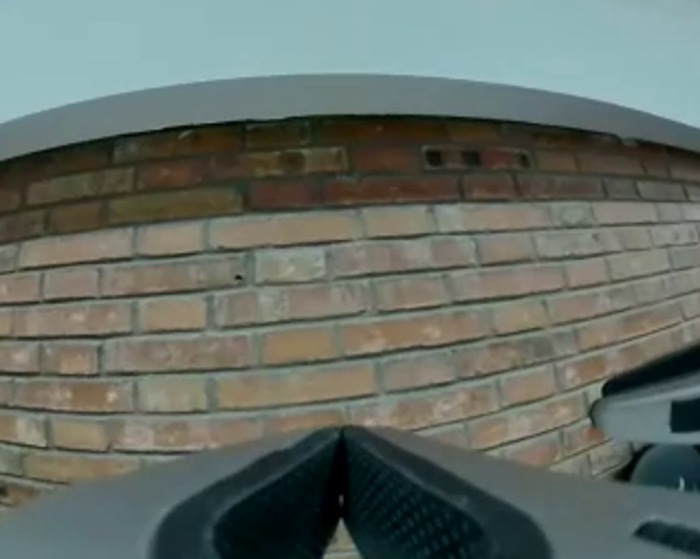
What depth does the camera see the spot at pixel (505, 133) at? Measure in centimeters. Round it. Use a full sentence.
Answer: In this image, the depth of the spot at pixel (505, 133) is roughly 58 cm.
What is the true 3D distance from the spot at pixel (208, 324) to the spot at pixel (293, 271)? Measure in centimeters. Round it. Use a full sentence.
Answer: From the spot at pixel (208, 324) to the spot at pixel (293, 271) it is 15 cm.
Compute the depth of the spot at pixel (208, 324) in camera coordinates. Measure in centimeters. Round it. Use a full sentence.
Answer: Measured from the camera, the spot at pixel (208, 324) is 45 cm away.
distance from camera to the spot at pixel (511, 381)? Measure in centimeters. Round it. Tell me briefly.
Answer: The spot at pixel (511, 381) sits 49 cm from the camera.
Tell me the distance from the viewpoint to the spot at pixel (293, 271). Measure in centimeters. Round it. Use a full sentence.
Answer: The spot at pixel (293, 271) lies at roughly 48 cm from the camera.
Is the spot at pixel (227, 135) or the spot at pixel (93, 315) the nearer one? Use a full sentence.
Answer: The nearer to the camera, of the spot at pixel (227, 135) and the spot at pixel (93, 315), is the spot at pixel (93, 315).
